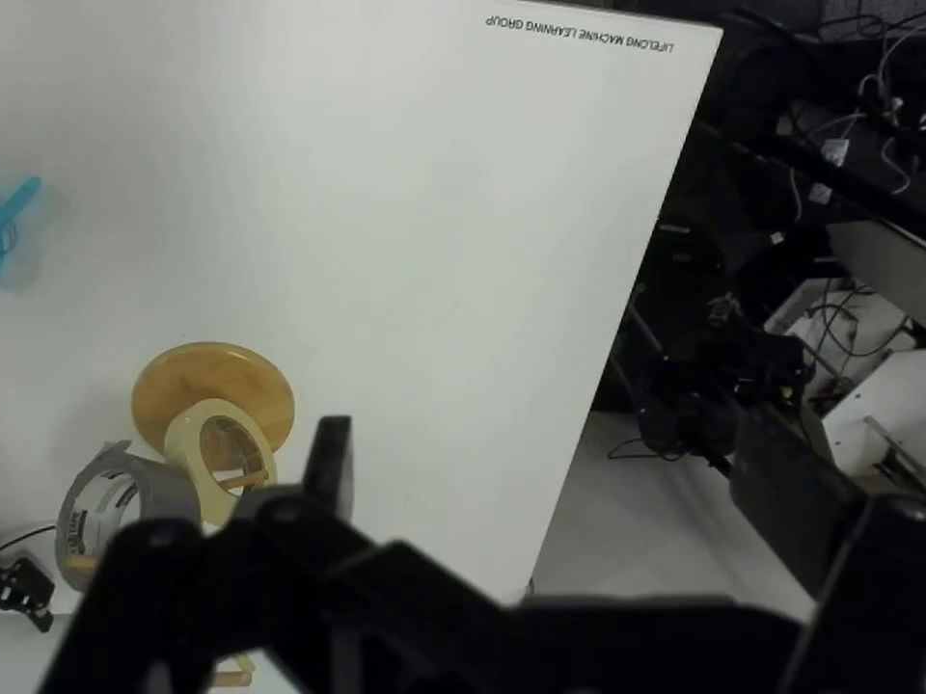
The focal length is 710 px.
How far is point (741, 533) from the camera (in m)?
1.227
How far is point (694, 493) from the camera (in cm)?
130.8
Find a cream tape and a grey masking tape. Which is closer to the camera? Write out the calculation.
Cream tape: pixel (214, 430), depth ≈ 64.1 cm
Grey masking tape: pixel (163, 497), depth ≈ 51.2 cm
Comparison: 51.2 < 64.1
Closer: grey masking tape
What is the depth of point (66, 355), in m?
0.690
